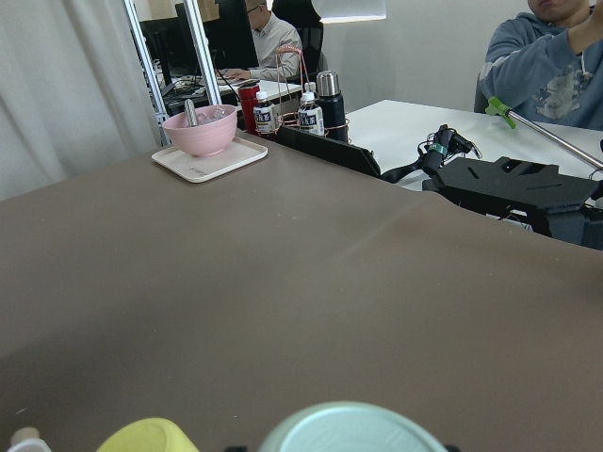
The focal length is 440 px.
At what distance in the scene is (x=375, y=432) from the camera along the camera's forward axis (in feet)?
0.392

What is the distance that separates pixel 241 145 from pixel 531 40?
954 mm

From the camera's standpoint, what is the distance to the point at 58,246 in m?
0.838

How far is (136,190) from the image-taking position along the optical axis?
103.1cm

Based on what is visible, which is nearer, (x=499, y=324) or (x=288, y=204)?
(x=499, y=324)

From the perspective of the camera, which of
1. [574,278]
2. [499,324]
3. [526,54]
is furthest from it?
[526,54]

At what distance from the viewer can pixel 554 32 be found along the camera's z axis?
1.316 metres

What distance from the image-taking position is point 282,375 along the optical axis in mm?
476

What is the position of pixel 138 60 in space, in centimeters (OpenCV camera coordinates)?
(-65.6, -65.4, 173.5)

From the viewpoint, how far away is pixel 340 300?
1.865 ft

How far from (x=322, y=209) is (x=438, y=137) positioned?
37.9 centimetres

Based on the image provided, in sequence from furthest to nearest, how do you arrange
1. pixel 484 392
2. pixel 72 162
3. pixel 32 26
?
pixel 72 162 > pixel 32 26 > pixel 484 392

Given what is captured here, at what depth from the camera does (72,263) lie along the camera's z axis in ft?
2.538

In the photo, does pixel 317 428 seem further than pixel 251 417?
No

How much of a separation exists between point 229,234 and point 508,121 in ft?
2.959

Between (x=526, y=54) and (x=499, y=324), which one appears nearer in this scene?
(x=499, y=324)

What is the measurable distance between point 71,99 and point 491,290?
1651 millimetres

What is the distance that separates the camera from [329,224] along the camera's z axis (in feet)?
2.450

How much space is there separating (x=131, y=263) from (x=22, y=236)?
33.8 cm

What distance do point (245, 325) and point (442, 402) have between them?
0.253 metres

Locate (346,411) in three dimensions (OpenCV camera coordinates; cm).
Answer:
(1.2, 5.3, 12.3)

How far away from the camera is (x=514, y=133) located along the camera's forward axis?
1.193 metres

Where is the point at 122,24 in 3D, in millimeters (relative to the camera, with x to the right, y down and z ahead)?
(-687, -764, 1662)
